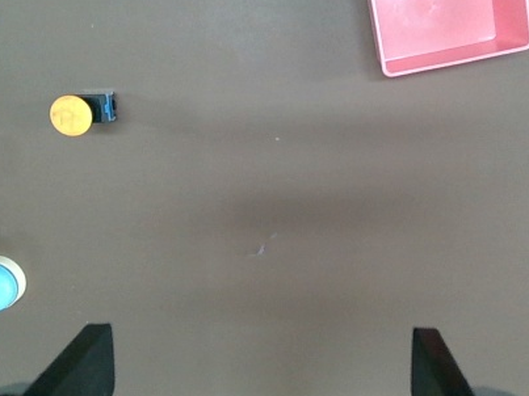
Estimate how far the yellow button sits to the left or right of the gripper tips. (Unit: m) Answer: left by 0.204
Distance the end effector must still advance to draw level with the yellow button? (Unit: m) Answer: 0.326
